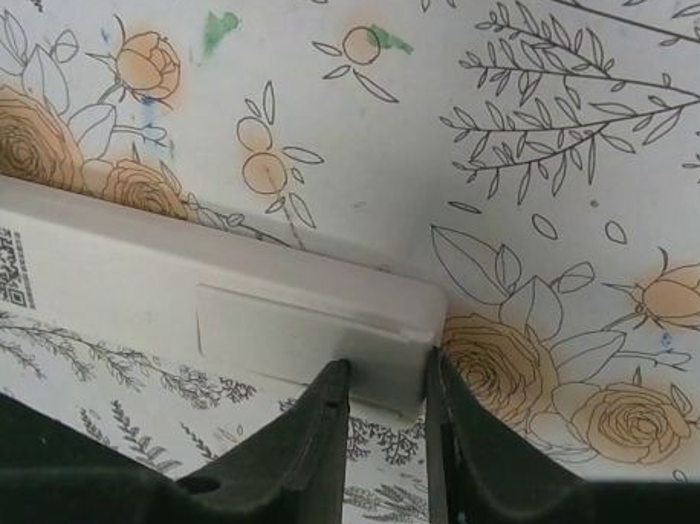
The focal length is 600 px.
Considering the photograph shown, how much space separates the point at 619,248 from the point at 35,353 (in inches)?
8.14

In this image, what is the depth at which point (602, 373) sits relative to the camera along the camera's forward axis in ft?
0.478

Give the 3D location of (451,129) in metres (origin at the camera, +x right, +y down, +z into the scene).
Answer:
(0.023, -0.029, 0.134)

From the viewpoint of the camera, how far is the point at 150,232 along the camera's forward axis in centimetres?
15.9

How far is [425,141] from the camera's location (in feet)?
0.451

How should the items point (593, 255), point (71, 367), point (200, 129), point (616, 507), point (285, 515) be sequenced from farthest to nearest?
point (71, 367)
point (200, 129)
point (593, 255)
point (285, 515)
point (616, 507)

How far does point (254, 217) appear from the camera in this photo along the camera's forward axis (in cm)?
16.4

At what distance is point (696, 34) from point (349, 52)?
0.070 meters

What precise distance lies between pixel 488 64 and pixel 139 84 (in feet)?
0.294

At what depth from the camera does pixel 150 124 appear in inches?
6.46

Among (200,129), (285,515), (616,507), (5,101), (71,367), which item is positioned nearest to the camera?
(616,507)

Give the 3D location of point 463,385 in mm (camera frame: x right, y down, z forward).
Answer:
(23, 25, 120)

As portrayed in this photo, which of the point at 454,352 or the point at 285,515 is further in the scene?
the point at 454,352

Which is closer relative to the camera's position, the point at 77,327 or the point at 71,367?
the point at 77,327

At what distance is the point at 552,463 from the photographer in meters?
0.080

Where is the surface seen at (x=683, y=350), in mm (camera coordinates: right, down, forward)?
(79, 21, 135)

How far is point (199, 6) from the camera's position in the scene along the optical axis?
14.4 centimetres

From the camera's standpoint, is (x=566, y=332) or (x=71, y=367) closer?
(x=566, y=332)

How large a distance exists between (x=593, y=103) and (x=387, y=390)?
80 millimetres

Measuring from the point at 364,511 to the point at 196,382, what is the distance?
72 millimetres

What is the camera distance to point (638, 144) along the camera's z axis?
0.395 feet

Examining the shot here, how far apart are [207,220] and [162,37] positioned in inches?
1.88

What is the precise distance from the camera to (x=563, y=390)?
152 millimetres
